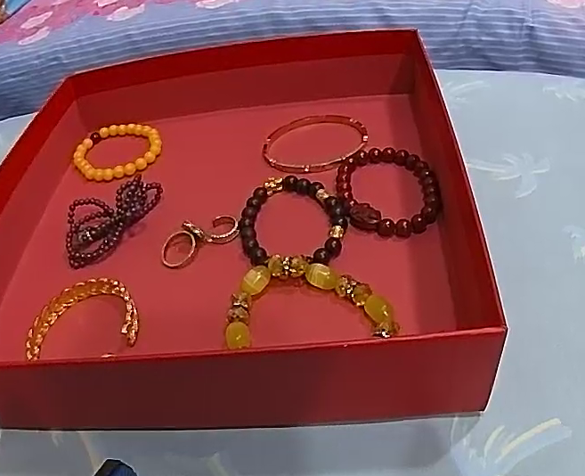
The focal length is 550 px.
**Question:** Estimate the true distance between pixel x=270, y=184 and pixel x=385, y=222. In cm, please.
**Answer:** ~7.0 centimetres

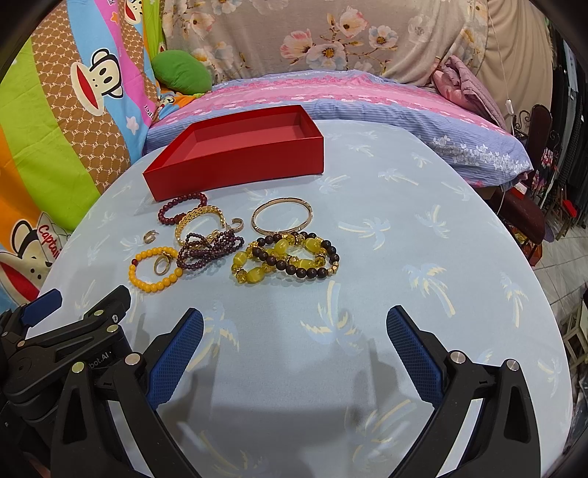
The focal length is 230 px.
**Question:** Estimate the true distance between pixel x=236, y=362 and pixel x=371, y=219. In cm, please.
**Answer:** ~17.6 centimetres

